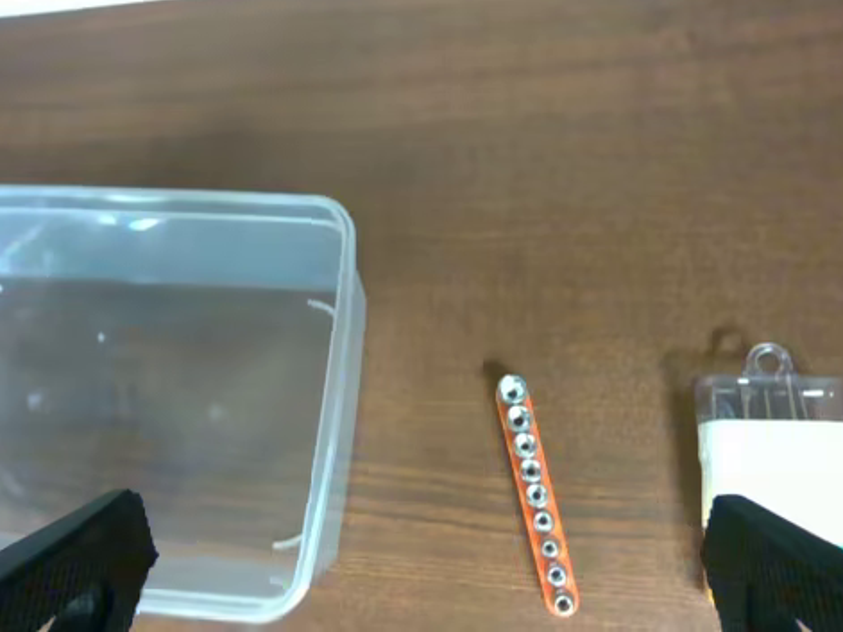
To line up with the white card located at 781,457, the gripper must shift right.
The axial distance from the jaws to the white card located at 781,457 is 14 centimetres.
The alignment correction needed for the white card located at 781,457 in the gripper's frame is 17 centimetres right and 10 centimetres down.
